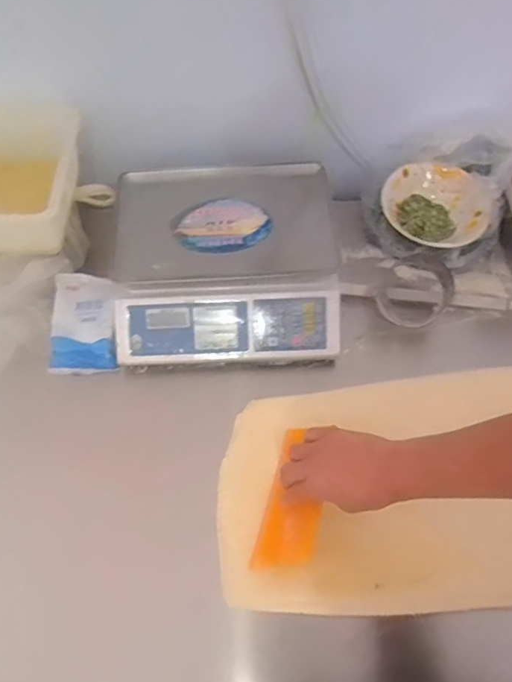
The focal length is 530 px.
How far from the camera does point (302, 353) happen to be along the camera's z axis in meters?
0.81

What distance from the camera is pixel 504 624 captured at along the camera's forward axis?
0.64m

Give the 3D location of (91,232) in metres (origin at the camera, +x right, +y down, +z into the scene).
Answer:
(-0.284, -0.186, 0.904)

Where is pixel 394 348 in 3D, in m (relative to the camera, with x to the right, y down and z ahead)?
(0.222, 0.013, 0.877)

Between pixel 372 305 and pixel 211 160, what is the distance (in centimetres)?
38.6

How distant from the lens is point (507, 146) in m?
0.85

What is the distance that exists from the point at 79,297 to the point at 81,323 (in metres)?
0.04

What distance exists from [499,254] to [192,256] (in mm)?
511

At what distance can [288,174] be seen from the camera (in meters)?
0.86

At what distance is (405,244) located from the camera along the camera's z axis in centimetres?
89.5

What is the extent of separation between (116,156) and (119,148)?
0.02m

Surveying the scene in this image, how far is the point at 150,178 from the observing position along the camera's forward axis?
0.85 m

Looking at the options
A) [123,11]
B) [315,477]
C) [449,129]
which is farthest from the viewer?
[449,129]

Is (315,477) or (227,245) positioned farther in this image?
(227,245)

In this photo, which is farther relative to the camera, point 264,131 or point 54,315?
point 264,131

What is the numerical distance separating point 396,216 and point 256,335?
34.4 centimetres

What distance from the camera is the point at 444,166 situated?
933 millimetres

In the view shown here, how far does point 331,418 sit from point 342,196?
0.41 meters

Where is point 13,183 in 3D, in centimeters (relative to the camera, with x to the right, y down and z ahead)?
(-36.7, -23.7, 79.0)

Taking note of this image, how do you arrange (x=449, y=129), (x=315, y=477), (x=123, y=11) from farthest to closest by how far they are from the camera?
(x=449, y=129) > (x=123, y=11) > (x=315, y=477)

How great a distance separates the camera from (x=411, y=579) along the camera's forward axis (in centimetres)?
65.7

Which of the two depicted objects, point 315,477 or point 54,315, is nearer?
point 315,477

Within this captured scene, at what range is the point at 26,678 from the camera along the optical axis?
35.74 inches
